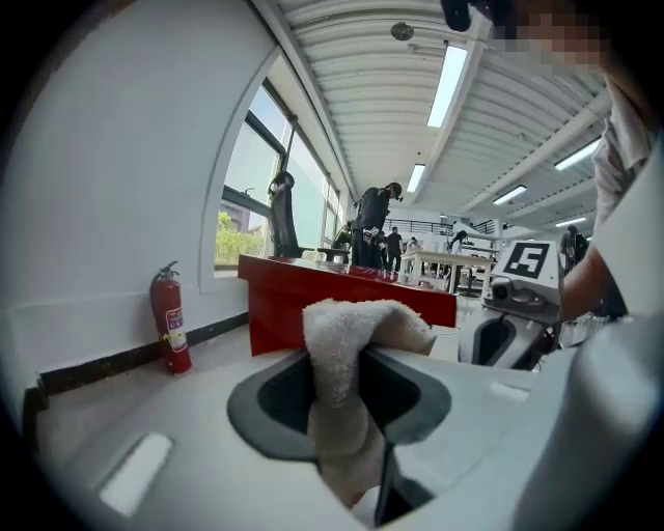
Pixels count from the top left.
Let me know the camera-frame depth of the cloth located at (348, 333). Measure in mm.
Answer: 83 millimetres
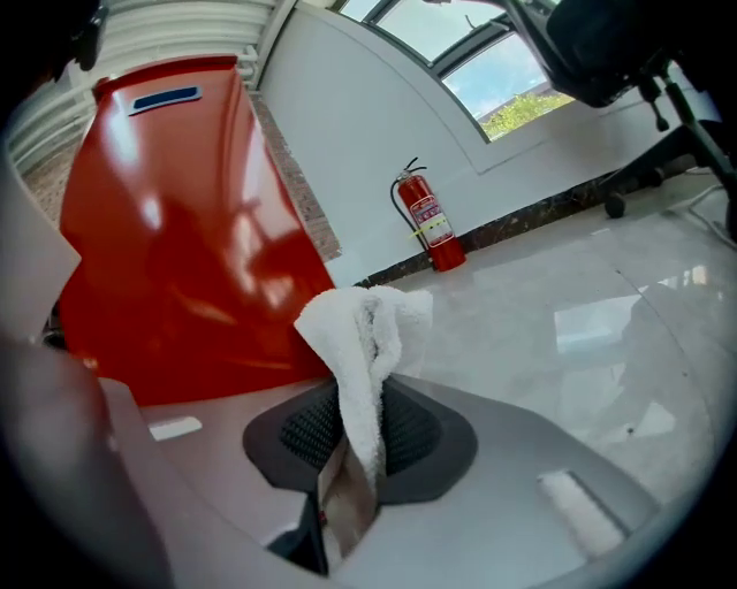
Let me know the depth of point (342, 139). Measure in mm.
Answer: 916 millimetres
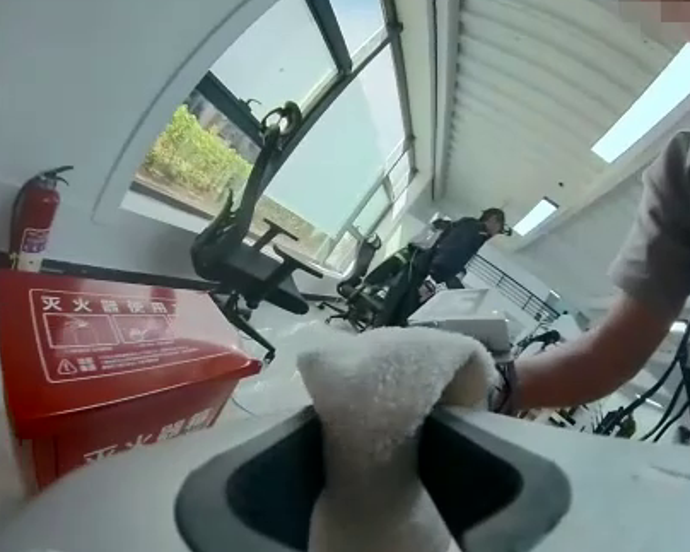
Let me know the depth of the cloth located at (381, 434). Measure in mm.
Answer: 73 millimetres
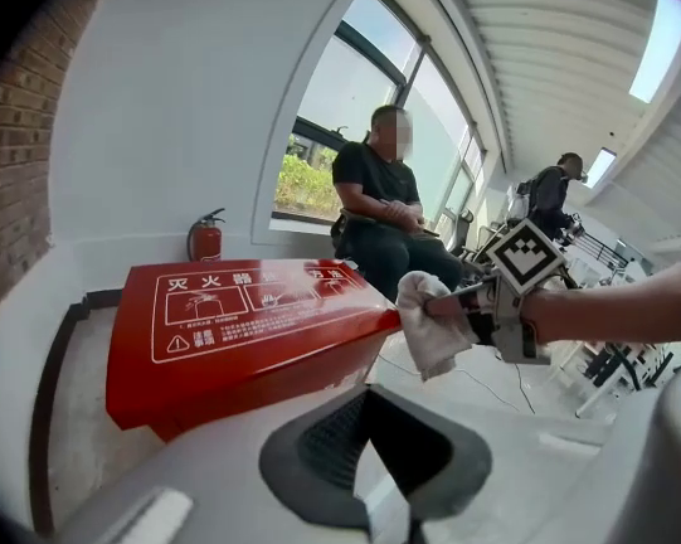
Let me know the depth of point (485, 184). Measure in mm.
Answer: 2929 millimetres
